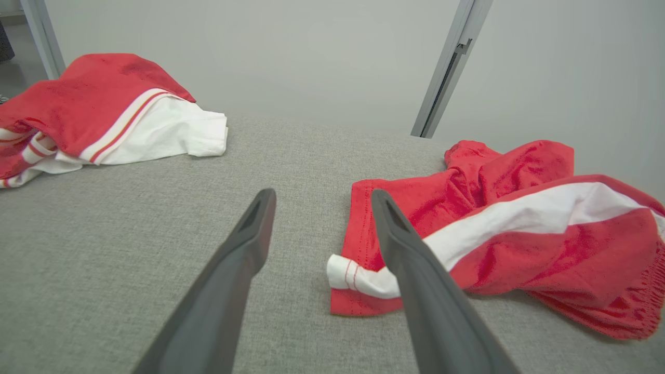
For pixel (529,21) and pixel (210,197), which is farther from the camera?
Pixel (529,21).

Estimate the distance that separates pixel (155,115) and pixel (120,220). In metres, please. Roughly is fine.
0.13m.

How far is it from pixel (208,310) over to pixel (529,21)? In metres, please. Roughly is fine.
0.78m.

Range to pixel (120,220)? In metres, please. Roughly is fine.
0.19m.

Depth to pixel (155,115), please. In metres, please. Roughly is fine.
0.26m.

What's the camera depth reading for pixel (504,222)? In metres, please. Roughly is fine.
0.16m.

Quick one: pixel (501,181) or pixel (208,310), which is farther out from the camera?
Pixel (501,181).

